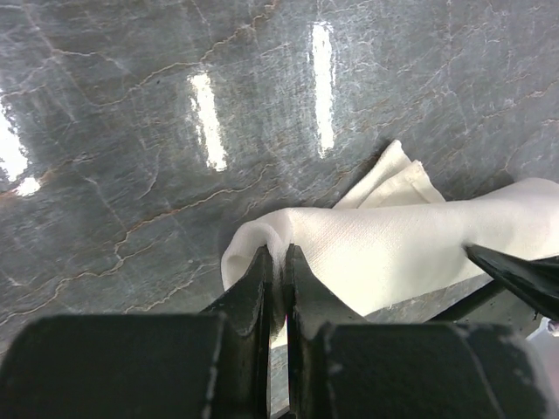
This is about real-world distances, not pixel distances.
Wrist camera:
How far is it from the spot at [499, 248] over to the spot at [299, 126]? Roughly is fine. 15cm
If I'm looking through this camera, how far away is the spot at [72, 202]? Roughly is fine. 12cm
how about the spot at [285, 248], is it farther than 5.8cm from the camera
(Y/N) Y
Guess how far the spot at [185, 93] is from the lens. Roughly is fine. 12cm
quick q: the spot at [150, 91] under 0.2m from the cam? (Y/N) Y
